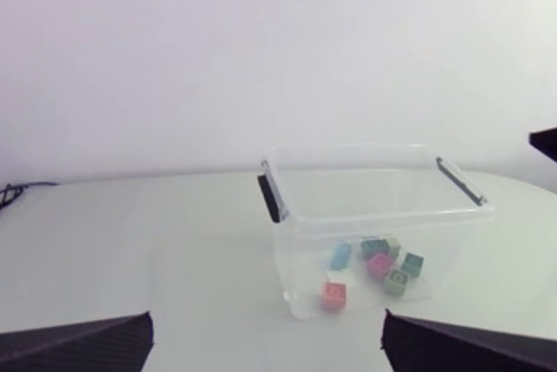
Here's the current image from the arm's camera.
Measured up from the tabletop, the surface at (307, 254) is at 13 cm.
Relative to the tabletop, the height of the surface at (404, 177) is 13 cm.
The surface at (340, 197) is 10 cm above the tabletop.
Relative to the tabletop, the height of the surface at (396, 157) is 16 cm.
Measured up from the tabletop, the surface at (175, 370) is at 0 cm.
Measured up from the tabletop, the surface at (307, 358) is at 0 cm.
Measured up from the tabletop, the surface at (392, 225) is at 17 cm.
